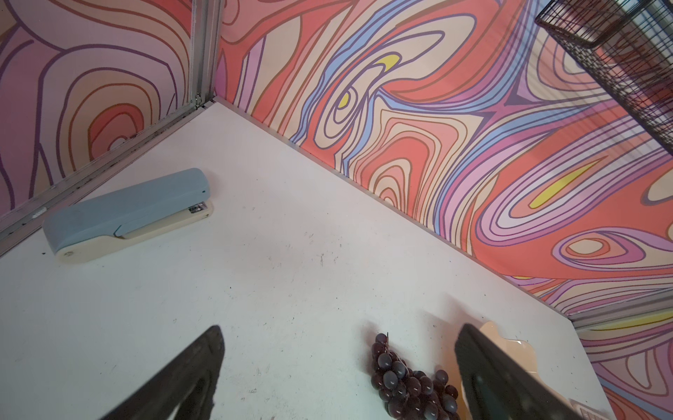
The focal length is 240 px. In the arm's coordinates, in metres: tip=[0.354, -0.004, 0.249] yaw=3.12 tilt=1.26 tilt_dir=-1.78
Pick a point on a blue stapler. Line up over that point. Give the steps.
Blue stapler: pixel (128, 215)
Spot straight below the gripper: (225, 399)
Error right in the picture ≈ -0.149 m
Error up in the picture ≈ 0.132 m
Picture right, in the arm's axes = (cos(yaw), sin(yaw)) = (cos(3.12), sin(3.12)) = (-1.000, 0.022)
Picture up, in the arm's axes = (-sin(yaw), cos(yaw)) = (-0.022, -1.000)
Move = error right × picture right + error up × picture up = -0.149 × (-1.000, 0.022) + 0.132 × (-0.022, -1.000) = (0.146, -0.135) m
Goal = tip + move = (0.354, -0.004) + (0.146, -0.135) = (0.500, -0.139) m
Distance to move = √(0.146² + (-0.135)²) = 0.199 m
Lined up to begin with (within 0.02 m)? 0.199 ≥ 0.02, so no
